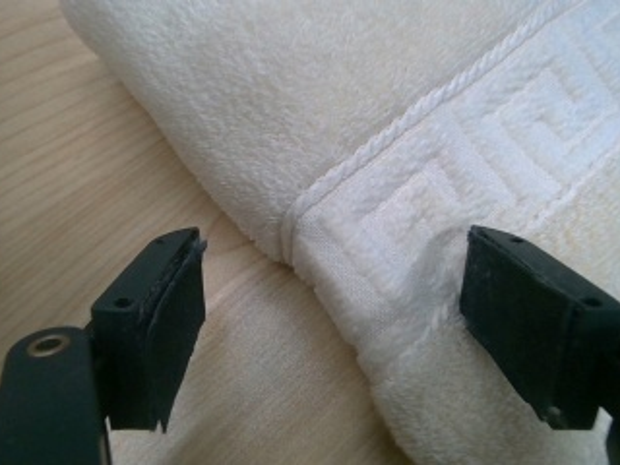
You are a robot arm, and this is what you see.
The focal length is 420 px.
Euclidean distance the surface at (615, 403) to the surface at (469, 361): 2.8 centimeters
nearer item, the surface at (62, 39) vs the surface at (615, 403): the surface at (615, 403)
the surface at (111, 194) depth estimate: 13.6 centimeters
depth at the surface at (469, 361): 9.2 centimeters
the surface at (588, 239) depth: 12.4 centimeters
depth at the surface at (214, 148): 11.1 centimeters
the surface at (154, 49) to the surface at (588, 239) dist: 13.3 centimeters
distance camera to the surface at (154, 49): 11.1 centimeters
